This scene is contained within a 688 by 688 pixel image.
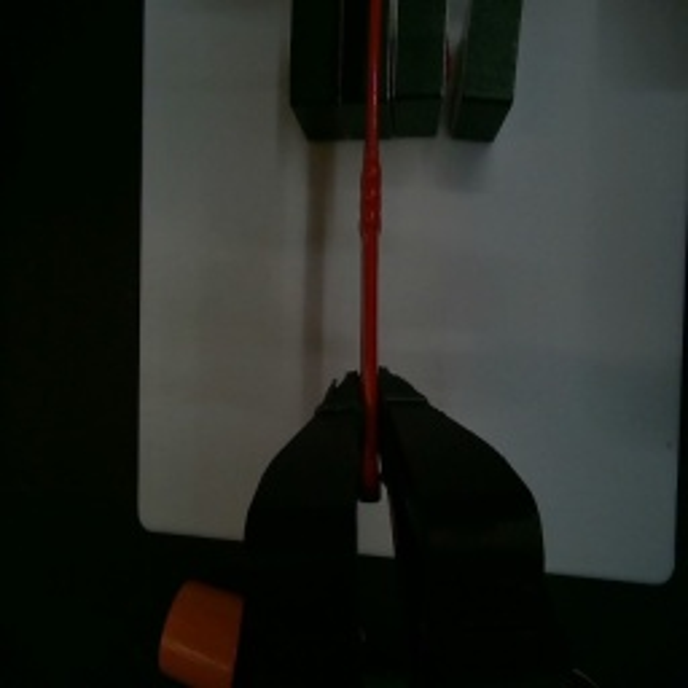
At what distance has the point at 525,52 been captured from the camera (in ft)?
0.67

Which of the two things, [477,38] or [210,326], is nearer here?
[477,38]

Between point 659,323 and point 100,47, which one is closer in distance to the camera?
point 659,323

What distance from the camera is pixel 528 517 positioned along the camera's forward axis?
0.07 meters

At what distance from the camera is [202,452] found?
225mm

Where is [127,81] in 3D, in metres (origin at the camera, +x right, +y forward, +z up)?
(-0.120, 0.228, 0.108)

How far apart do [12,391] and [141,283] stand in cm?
9.3

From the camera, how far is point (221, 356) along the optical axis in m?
0.22

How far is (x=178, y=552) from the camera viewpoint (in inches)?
8.98

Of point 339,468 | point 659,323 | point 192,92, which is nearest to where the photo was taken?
point 339,468

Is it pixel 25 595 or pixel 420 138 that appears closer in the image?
pixel 420 138

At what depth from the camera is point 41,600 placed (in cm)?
23.9

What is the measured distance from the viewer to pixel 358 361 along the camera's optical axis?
0.704 ft

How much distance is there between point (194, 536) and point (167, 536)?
16 mm

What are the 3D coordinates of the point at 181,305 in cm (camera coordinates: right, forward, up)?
(-8.9, 22.6, 1.6)

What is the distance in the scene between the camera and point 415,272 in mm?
211

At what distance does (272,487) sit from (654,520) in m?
0.20

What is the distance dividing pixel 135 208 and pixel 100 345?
6.0 centimetres

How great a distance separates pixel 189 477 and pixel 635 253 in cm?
24.0

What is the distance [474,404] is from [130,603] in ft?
0.67

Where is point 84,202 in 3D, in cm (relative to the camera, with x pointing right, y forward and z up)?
(-14.6, 23.3, 5.9)

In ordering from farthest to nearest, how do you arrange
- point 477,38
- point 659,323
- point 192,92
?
point 192,92
point 659,323
point 477,38

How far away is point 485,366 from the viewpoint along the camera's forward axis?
207mm
